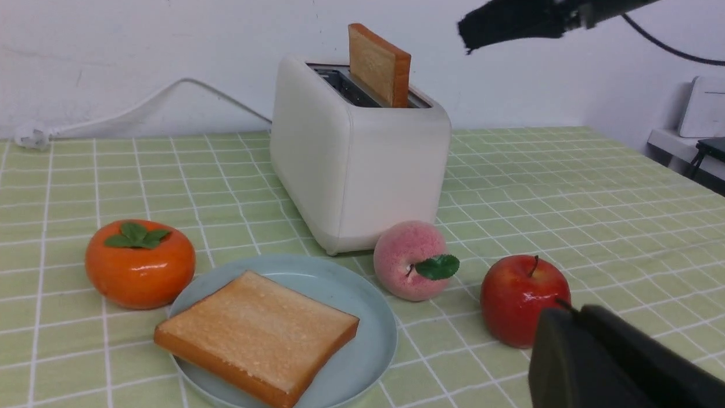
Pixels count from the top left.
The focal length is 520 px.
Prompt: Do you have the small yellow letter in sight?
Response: no

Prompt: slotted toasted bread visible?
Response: yes

